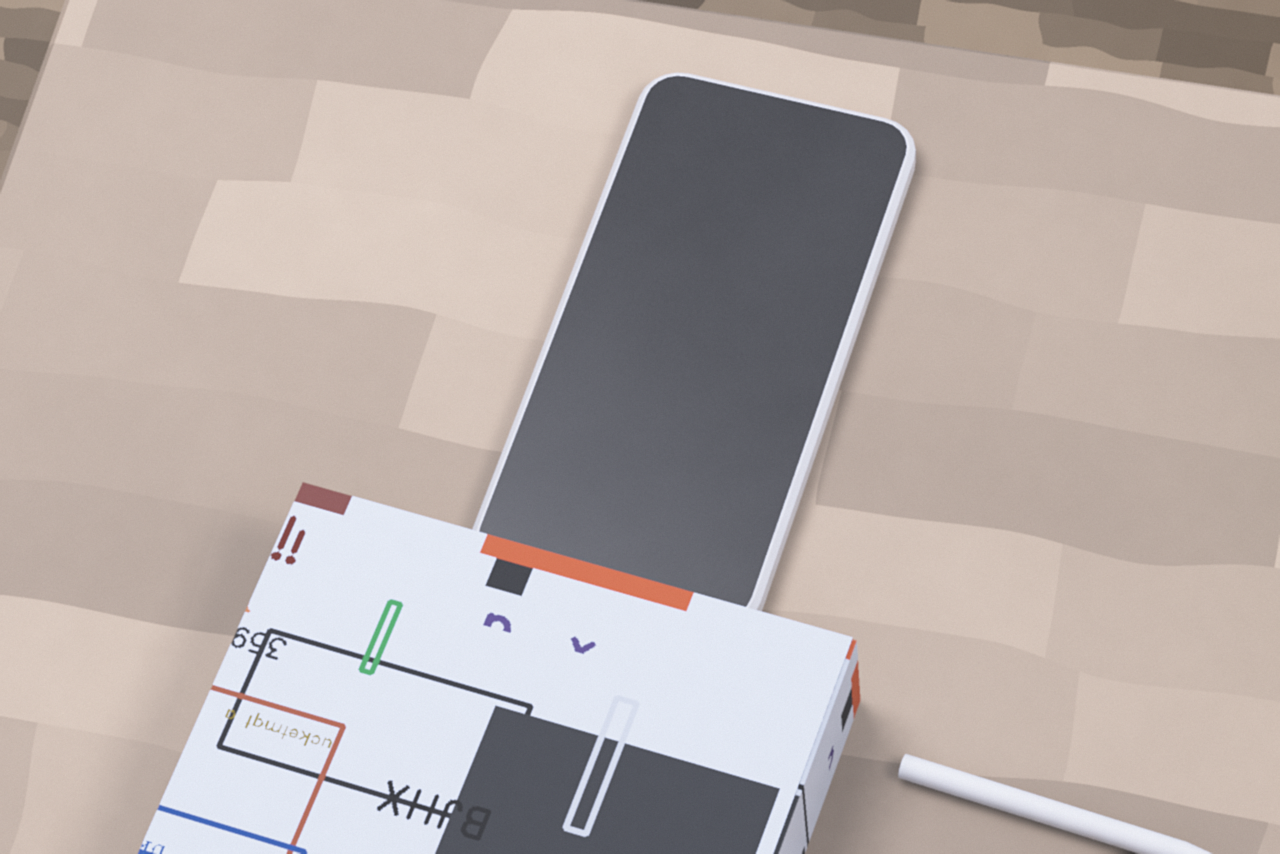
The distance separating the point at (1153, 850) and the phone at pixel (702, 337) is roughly 170 millimetres.
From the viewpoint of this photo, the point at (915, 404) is 1029 millimetres away.
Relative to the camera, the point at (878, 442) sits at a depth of 1024 millimetres.
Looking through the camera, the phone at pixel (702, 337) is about 1033 millimetres away.
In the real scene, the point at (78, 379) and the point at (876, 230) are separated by 199 millimetres, point to point.
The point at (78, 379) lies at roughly 1049 millimetres from the camera.
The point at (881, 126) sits 1060 millimetres from the camera.
